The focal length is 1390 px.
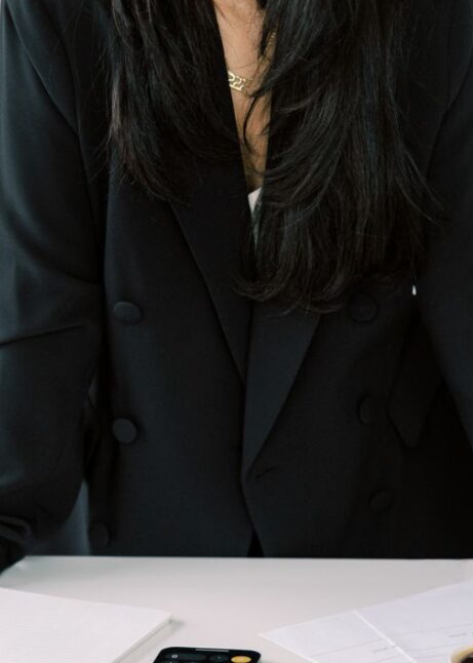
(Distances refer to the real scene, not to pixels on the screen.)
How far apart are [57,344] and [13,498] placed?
0.17m

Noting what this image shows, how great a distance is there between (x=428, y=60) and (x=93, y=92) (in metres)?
0.37

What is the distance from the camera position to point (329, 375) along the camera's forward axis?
1562mm

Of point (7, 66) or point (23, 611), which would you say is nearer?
point (23, 611)

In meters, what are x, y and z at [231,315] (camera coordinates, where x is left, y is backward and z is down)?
(0.01, -1.52, -0.02)

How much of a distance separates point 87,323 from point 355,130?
350 mm

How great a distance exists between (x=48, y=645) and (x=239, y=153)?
61 cm

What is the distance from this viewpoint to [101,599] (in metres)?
1.30

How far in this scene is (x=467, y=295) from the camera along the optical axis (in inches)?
58.8

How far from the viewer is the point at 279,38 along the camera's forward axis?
4.89ft

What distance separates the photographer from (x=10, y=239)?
1435 millimetres

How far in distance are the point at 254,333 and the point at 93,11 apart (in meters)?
0.38

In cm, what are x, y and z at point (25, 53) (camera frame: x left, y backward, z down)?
(22, -146, -29)

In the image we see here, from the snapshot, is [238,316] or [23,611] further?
[238,316]

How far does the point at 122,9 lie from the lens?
1467 millimetres

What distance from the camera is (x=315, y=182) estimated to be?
4.87 ft

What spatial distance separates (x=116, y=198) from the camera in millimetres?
1477

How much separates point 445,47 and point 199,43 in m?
0.27

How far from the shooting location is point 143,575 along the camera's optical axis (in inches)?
53.7

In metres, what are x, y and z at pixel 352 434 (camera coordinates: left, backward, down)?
(-0.13, -1.60, 0.12)

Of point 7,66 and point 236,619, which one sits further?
point 7,66
